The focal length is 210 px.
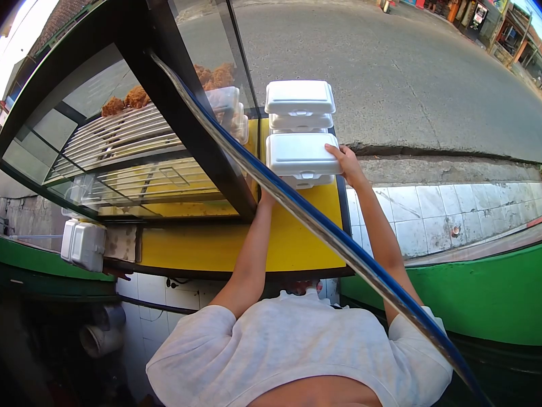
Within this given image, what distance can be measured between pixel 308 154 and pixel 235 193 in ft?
0.643

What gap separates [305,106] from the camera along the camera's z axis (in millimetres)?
494

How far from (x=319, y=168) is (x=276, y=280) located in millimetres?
443

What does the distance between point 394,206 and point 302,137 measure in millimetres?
1297

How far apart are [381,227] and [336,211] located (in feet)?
0.611

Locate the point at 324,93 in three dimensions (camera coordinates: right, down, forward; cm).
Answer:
(14.1, -29.3, 49.0)

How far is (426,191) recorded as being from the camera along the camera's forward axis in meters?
1.415

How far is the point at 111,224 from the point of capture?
2.054 ft

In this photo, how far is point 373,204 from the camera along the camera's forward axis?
0.424 meters

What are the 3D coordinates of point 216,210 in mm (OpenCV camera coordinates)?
(-158, 21, 589)

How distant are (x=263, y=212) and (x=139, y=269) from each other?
19.83 inches

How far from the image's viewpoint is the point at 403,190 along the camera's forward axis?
4.794ft

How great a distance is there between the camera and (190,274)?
0.683m

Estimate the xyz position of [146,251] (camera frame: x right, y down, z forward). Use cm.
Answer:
(-43.0, 16.7, 61.5)

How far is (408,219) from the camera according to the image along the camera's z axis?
1.391 meters

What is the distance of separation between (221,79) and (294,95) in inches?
8.12

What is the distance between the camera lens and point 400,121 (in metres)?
1.645

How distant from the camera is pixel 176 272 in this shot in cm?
66.7
